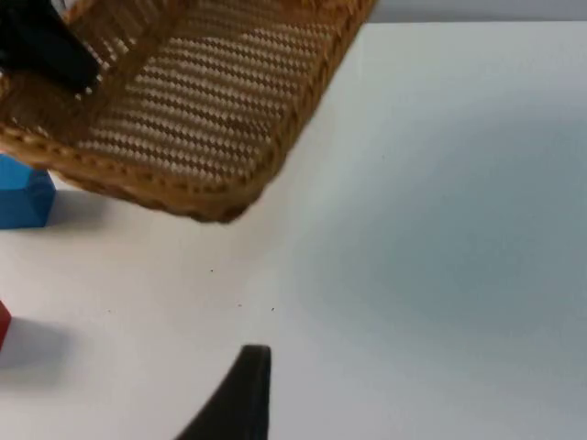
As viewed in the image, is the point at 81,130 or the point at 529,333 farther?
the point at 529,333

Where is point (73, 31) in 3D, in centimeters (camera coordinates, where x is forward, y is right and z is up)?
(39.8, -15.5, 14.5)

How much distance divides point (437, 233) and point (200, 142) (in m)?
0.238

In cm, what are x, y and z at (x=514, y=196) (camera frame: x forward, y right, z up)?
(53.3, 20.9, 3.7)

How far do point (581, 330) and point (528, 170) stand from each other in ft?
0.598

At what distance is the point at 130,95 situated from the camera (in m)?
0.421

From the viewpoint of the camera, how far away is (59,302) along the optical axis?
0.465 m

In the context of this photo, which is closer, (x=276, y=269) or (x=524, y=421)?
(x=524, y=421)

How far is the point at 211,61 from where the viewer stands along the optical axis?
1.435 feet

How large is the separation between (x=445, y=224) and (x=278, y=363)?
0.205 m

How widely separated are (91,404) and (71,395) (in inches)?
0.69

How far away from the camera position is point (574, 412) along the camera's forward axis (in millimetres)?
396

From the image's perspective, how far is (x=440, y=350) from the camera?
0.429 metres

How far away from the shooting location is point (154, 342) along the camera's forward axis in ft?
1.440

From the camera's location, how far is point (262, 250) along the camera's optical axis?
49.6 cm

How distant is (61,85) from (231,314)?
0.210 metres

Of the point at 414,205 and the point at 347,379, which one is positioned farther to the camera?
the point at 414,205

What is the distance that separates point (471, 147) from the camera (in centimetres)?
58.0

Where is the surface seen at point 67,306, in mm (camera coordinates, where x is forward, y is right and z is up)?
(463, -185, -58)

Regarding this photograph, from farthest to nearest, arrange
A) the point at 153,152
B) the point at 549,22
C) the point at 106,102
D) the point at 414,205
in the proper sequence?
the point at 549,22 → the point at 414,205 → the point at 106,102 → the point at 153,152

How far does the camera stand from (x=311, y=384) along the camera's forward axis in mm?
414

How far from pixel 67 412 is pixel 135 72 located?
257mm

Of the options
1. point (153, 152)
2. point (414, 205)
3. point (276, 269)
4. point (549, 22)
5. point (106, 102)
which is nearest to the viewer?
point (153, 152)
